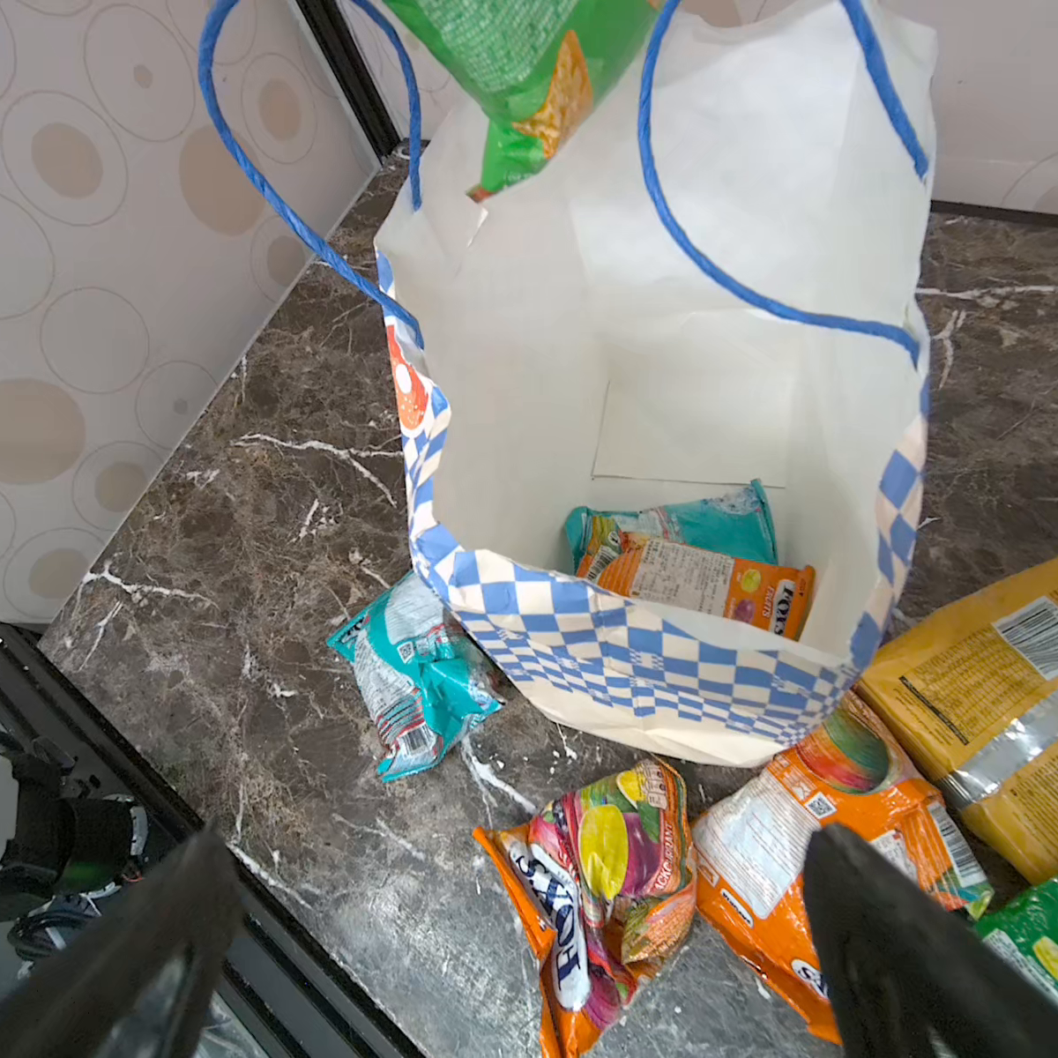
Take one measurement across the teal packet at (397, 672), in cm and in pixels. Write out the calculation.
Physical size: about 11.9 cm
Edge pixels: (353, 618), (455, 744)
Size in the image = sqrt((455 - 353)^2 + (744 - 618)^2) = 162 px
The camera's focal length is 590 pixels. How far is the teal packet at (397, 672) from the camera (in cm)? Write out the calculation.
Depth = focal length * physical size / size in the image = 590 * 11.9 / 162 = 43.3 cm
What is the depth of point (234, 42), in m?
0.647
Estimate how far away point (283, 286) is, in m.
0.789
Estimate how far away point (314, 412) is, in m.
0.628
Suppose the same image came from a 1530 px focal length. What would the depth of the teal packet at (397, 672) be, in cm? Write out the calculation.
Depth = focal length * physical size / size in the image = 1530 * 11.9 / 162 = 112.4 cm
